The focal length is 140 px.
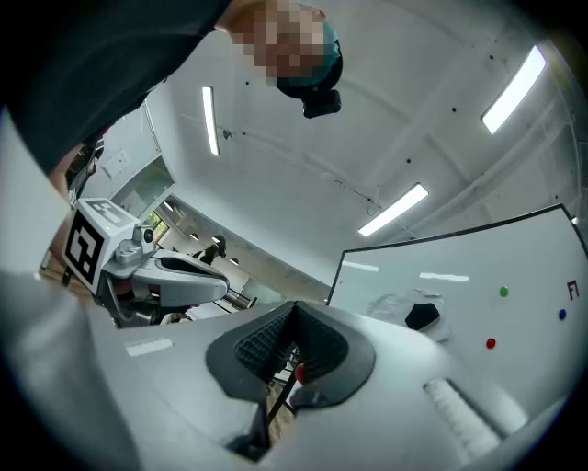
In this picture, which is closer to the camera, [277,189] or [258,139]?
[258,139]

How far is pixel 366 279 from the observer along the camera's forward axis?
2.054ft

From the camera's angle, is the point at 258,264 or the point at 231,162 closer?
the point at 231,162

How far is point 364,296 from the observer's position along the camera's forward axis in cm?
57.1

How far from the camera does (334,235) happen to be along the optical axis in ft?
12.619

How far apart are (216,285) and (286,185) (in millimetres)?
3356

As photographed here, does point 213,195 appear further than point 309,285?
No

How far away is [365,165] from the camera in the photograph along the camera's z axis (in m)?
2.245

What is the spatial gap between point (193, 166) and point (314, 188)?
377.0cm

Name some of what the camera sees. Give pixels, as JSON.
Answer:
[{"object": "green magnet", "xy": [503, 291]}]

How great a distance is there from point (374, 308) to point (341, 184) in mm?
2550

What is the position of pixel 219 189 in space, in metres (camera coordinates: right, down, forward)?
(-2.173, -1.192, 3.518)

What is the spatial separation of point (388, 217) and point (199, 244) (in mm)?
7126

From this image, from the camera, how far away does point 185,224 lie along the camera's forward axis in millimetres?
5412

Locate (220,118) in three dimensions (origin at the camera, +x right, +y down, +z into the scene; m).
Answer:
(-1.800, -2.722, 2.509)

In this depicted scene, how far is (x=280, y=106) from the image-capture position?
196.5 cm

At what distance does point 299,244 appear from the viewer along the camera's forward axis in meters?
3.703

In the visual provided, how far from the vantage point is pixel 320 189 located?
2948 mm
